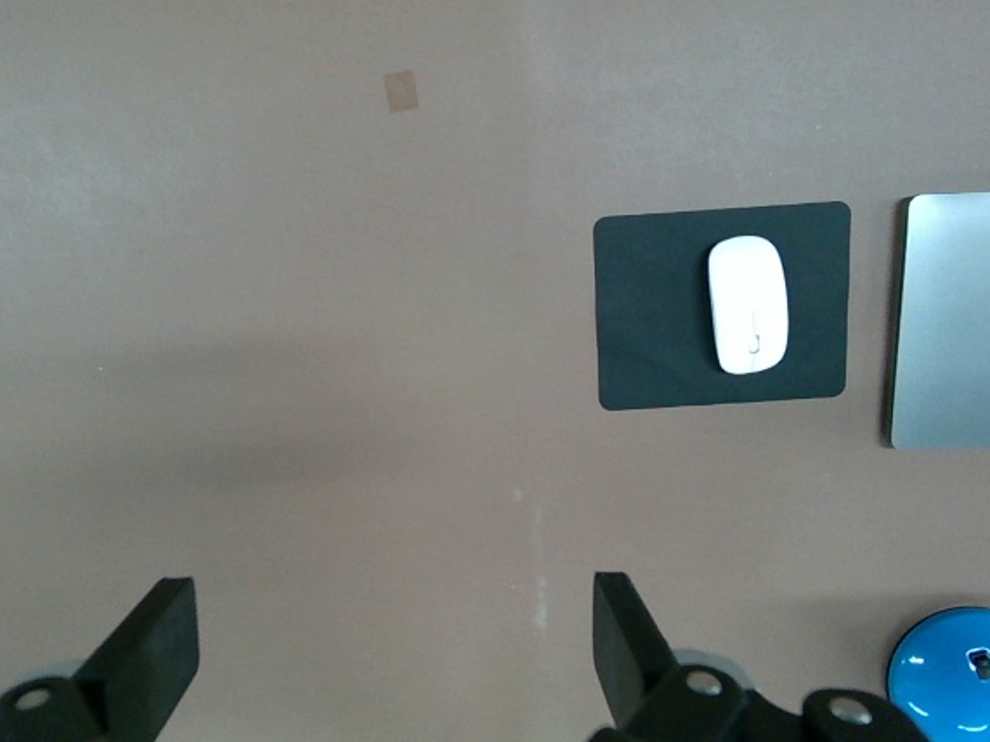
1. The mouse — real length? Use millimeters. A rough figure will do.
Around 110 millimeters, longest side.
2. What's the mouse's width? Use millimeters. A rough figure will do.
About 60 millimeters, judging by the image.
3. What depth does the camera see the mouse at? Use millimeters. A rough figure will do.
I'd say 529 millimeters.
